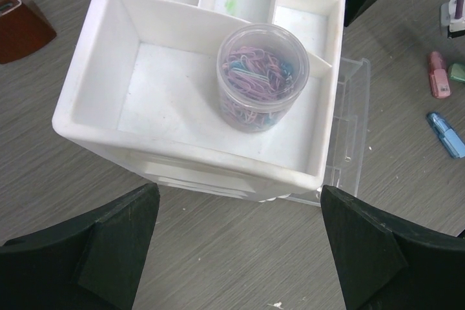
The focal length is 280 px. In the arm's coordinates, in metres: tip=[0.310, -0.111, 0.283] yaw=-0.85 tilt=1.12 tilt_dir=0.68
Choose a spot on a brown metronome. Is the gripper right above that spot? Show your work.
Brown metronome: at (12, 31)
Going straight down, the gripper lands at: (226, 211)
Error right in the image ≈ -0.303 m
Error up in the image ≈ 0.243 m
Image right, in the arm's axes = (cos(yaw), sin(yaw)) = (cos(-0.85), sin(-0.85)) = (0.660, -0.751)
Image up, in the arm's axes = (-sin(yaw), cos(yaw)) = (0.751, 0.660)
Move = error right × image right + error up × image up = -0.303 × (0.660, -0.751) + 0.243 × (0.751, 0.660) = (-0.017, 0.388) m
Target = tip + move = (0.310, -0.111) + (-0.017, 0.388) = (0.293, 0.277) m
Distance to move = √((-0.017)² + 0.388²) = 0.388 m
Lined up (within 0.02 m)? 0.388 ≥ 0.02, so no
